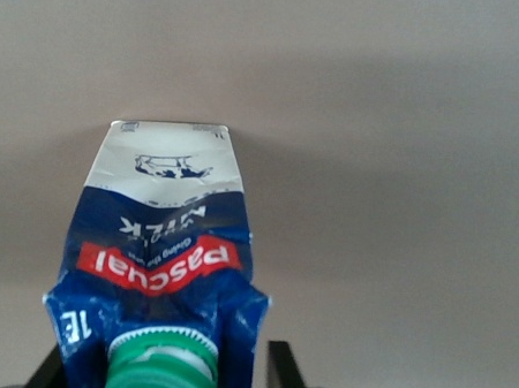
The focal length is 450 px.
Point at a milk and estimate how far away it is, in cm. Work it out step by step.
Location: (163, 302)
Endpoints: (45, 297), (266, 297)
Span in pixels = 266 − 45 = 221 px
Actual span ≈ 5.9 cm
Depth = focal length × actual span ÷ span in pixels = 450 × 5.9 ÷ 221 = 12.0 cm
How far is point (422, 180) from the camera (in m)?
0.31
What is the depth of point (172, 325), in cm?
11.7
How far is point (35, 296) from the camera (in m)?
0.33
